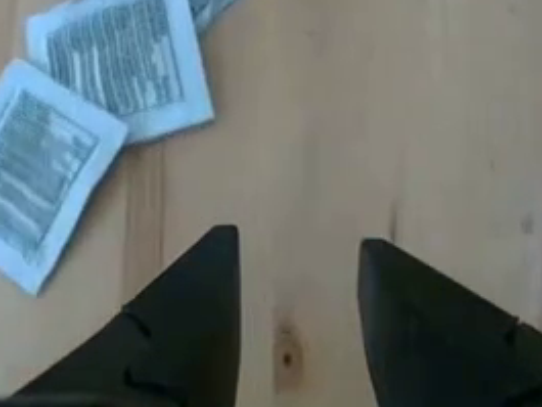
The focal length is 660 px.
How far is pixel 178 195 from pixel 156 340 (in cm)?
11.9

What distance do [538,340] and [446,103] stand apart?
0.365 feet

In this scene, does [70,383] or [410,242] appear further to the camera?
[410,242]

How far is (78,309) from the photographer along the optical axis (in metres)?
0.188

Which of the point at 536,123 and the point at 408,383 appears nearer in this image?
the point at 408,383

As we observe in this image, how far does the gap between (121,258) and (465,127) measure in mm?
100

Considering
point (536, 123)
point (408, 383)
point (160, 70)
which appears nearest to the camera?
point (408, 383)

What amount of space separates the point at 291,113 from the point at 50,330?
0.302ft

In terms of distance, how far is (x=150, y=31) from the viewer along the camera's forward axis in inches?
7.58

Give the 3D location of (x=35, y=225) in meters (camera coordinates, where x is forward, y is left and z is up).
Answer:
(0.193, 0.069, -0.006)

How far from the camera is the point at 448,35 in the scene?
178 millimetres

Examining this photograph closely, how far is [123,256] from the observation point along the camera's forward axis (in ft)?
0.617

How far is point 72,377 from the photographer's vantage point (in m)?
0.063

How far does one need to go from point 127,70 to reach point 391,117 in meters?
0.078

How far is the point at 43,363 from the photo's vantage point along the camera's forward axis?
188 mm

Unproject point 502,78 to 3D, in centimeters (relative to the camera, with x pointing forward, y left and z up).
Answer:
(17.4, -6.0, 3.3)

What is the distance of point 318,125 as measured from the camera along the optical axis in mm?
182

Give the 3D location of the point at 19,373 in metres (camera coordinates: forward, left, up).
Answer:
(0.189, 0.072, -0.048)

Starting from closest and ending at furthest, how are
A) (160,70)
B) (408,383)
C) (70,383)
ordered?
(70,383), (408,383), (160,70)

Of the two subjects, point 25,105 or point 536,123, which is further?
point 25,105

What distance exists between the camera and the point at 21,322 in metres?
0.192

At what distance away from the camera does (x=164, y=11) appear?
19.3 cm

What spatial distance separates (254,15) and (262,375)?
0.331 feet
